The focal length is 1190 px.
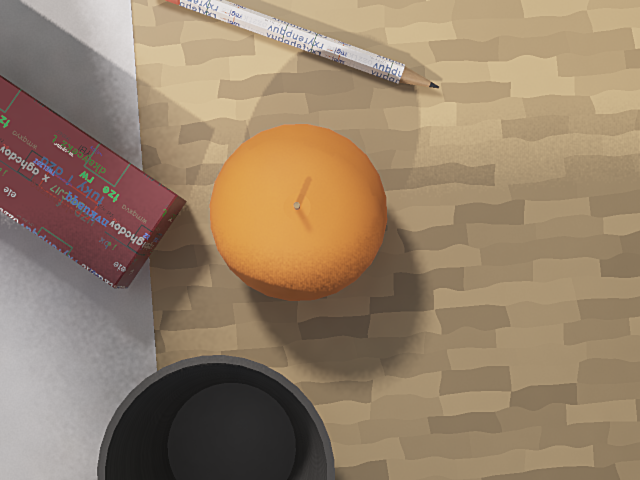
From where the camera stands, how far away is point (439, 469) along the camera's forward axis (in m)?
0.54

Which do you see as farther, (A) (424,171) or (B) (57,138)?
(A) (424,171)

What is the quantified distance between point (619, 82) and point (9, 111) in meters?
0.27

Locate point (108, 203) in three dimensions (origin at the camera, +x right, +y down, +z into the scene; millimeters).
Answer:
(-90, -16, 507)

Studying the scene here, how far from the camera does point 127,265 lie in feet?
1.66

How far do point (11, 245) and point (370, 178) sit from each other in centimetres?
17.2

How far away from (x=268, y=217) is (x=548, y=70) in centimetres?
16.0

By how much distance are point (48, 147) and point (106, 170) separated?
0.03 metres

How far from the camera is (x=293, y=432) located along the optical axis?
1.751ft

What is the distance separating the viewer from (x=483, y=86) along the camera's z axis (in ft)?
1.79

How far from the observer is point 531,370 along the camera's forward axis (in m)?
0.54

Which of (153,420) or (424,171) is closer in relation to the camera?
(153,420)

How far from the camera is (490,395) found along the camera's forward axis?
539mm

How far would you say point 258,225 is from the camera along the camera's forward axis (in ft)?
1.56

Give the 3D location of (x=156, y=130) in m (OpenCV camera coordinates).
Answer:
(-0.075, -0.050, 0.545)

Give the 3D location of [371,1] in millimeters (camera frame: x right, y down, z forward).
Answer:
(24, -110, 548)

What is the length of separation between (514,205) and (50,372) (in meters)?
0.22

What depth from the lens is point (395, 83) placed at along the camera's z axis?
1.791 ft

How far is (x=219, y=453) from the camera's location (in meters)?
0.53

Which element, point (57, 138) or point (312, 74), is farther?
point (312, 74)

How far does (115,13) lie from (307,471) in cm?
22.5
